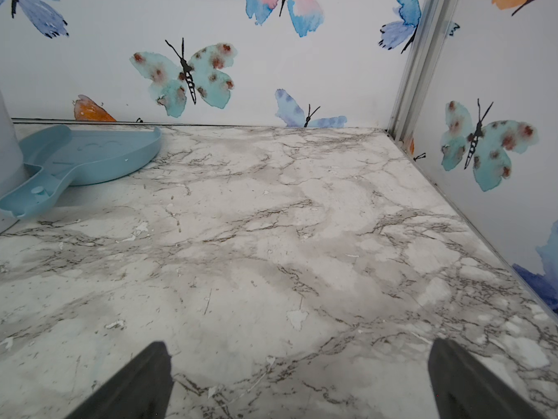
In this picture, how far from the camera is the surface at <143, 293> (inches)? Roughly is fine. Leave out the unit.
9
What distance is the surface at <355, 329> from the camera at (inches)? Roughly is fine. Leave out the unit.
8
Which is closer: the surface at <511, 92>, the surface at <455, 121>?
surface at <511, 92>
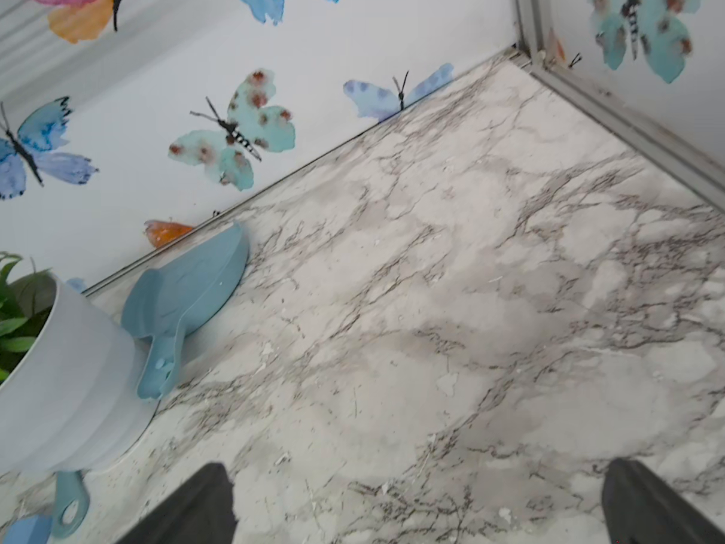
In this picture, how far from the camera is the surface at <493, 116> (inches)? Roughly is fine. Leave out the unit.
16
What distance is the surface at <549, 385> from the camera at (inches)? Roughly is fine. Leave out the unit.
9
Which is closer: the surface at <122, 381>, the surface at <313, 218>?
surface at <122, 381>
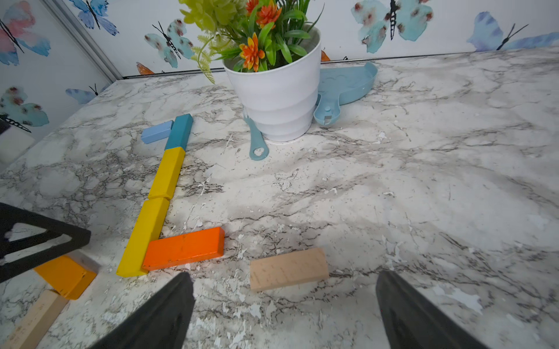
In this picture, how far from the camera is the surface at <125, 74> (inches)? Roughly is fine. Leave out the unit.
25
What distance is the surface at <359, 171> from the camera at (inches)? Roughly is fine. Leave out the unit.
10
Which is closer: the surface at <242, 265>, the surface at <379, 26>?
surface at <242, 265>
